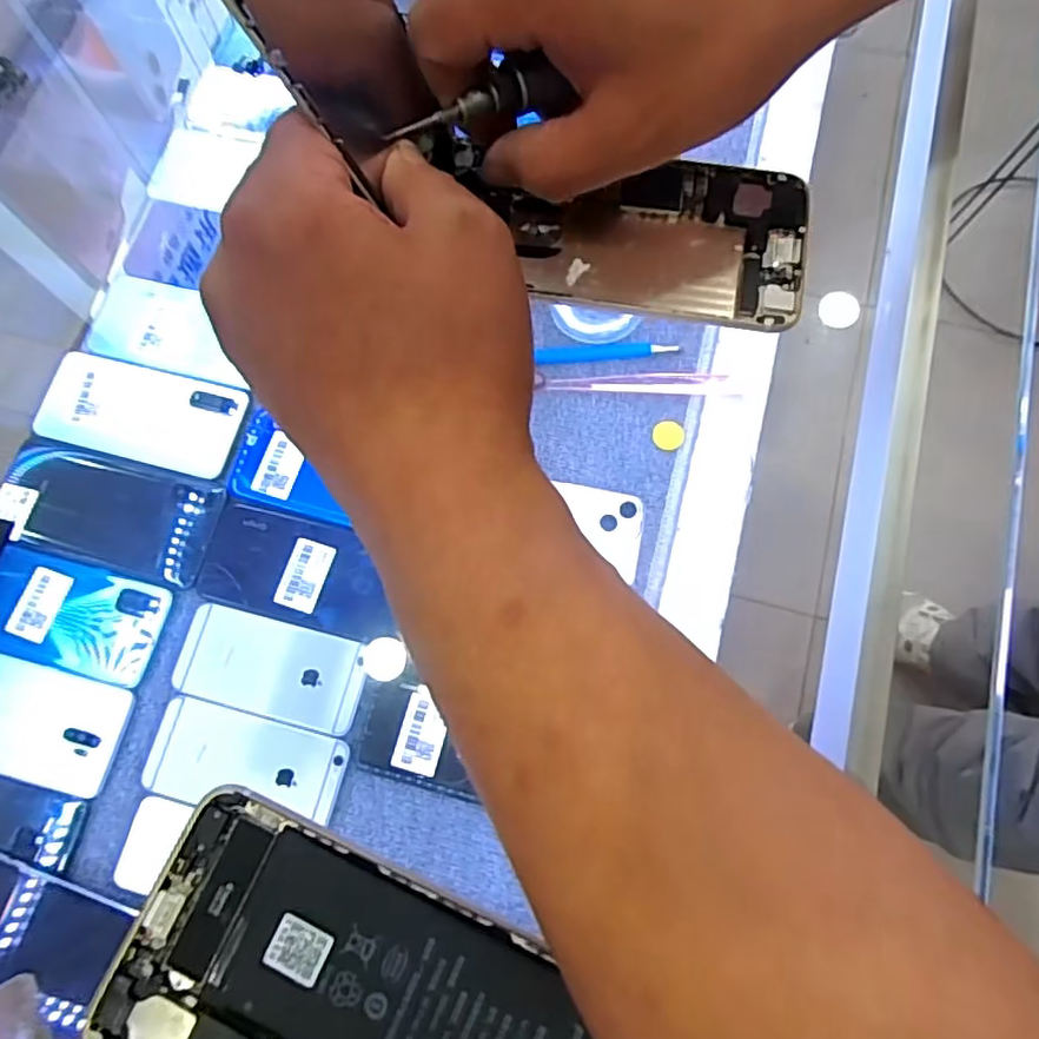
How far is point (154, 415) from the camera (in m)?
0.539
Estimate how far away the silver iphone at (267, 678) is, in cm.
49.1
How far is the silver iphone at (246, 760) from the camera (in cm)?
47.2
